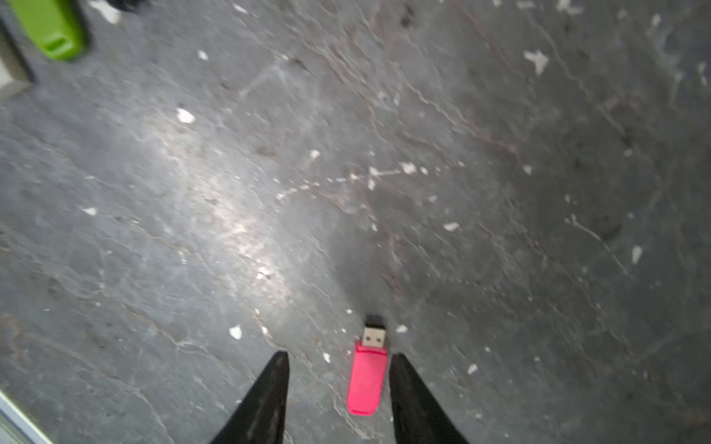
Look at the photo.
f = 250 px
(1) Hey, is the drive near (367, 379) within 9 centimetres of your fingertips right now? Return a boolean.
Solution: true
